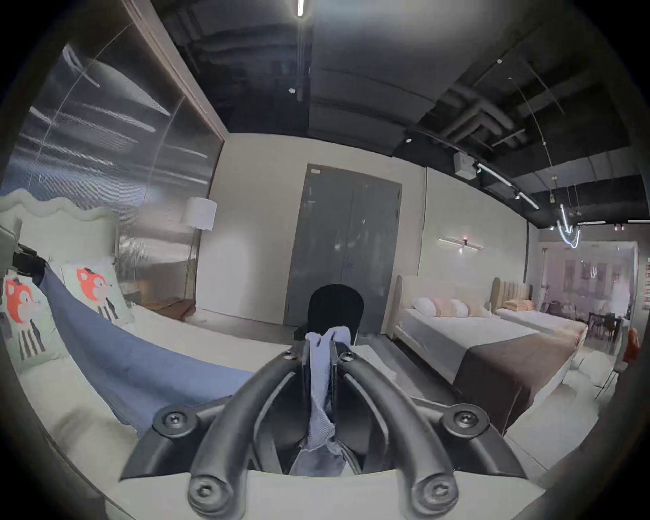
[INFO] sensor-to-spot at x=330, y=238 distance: 8.5 ft.
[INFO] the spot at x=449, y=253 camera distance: 9.0 ft.
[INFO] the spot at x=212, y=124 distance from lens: 6.2 ft.
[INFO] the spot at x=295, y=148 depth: 8.2 ft.
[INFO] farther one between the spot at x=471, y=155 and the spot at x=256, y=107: The spot at x=256, y=107.
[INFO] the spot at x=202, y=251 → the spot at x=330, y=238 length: 6.0 ft.
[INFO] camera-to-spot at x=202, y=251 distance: 7.8 ft.
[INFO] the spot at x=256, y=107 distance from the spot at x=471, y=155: 11.2 ft.
